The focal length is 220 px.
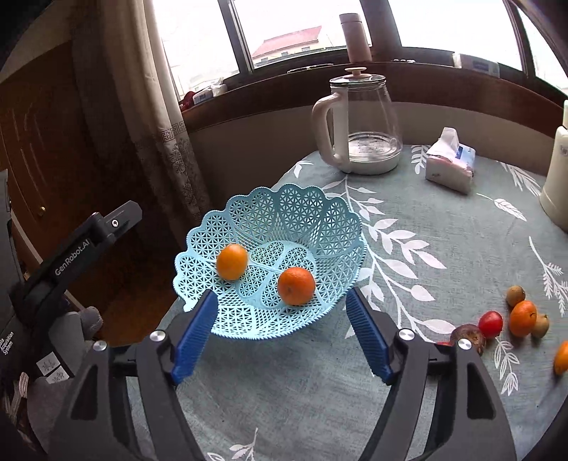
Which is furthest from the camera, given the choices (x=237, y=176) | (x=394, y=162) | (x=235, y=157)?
(x=237, y=176)

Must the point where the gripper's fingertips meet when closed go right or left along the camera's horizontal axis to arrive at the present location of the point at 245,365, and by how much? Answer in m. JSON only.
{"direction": "left", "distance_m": 0.037}

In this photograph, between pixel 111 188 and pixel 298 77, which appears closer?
pixel 298 77

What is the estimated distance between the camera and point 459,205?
26.2cm

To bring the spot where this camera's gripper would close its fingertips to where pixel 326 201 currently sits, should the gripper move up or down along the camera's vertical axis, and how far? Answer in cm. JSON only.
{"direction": "up", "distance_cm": 7.9}

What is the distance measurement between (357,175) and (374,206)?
11.7 centimetres

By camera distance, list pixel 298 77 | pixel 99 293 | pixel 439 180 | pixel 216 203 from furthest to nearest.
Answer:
1. pixel 99 293
2. pixel 216 203
3. pixel 298 77
4. pixel 439 180

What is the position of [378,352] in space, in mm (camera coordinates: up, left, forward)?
(-46, -38, 70)

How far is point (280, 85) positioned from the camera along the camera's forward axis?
56.7 cm

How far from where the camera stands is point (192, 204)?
92.8 cm

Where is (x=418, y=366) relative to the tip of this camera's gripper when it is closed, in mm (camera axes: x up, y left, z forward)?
(-9, -46, -75)

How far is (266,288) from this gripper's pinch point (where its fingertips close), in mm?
126

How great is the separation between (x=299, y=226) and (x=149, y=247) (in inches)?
61.48

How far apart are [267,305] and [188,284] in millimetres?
93

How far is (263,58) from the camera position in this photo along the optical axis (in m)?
0.652

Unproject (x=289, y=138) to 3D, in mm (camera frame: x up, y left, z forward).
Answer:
(320, -24, 685)

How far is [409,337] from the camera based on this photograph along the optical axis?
0.224ft

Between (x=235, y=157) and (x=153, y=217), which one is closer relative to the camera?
(x=235, y=157)

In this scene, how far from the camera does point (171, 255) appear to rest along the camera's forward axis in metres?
1.462

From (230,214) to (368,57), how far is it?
559 millimetres

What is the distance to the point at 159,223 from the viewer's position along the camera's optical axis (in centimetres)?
126.7

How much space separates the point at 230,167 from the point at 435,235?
833 millimetres

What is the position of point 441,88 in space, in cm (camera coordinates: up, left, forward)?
(37.5, -40.9, 35.3)

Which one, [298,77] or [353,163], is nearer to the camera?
[353,163]

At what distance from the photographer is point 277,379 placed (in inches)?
6.64

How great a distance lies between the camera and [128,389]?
16.4 centimetres

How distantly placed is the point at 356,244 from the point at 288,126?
568mm
